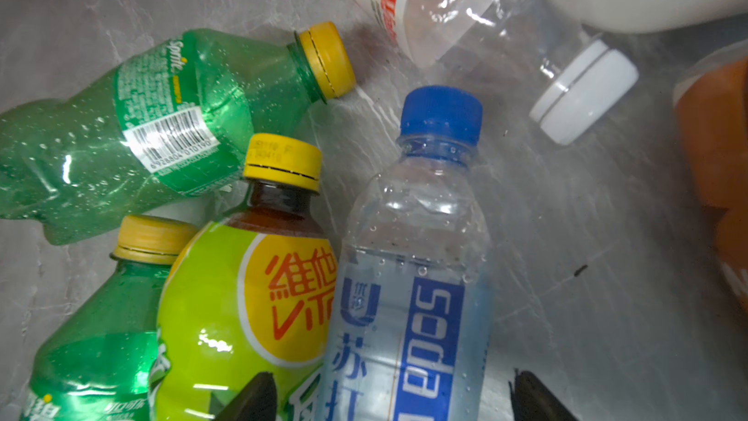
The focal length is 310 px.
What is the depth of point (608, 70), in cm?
10.0
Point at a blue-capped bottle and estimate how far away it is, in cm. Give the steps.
Position in the image: (402, 373)
Opposite edges: (336, 284), (491, 308)
Size in pixels = sqrt((491 - 336)^2 + (308 - 284)^2) = 157 px
True size ≈ 5.2 cm
Distance = focal length * true size / size in pixels = 310 * 5.2 / 157 = 10.3 cm
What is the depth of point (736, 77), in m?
0.091
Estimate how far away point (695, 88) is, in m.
0.102
